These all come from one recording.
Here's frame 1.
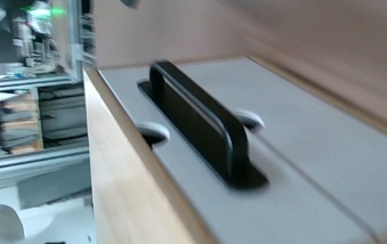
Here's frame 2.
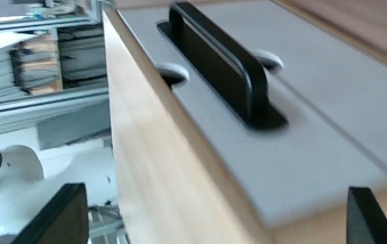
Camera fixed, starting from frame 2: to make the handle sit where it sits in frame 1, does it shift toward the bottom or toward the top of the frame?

toward the bottom

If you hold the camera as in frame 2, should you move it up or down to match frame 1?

up

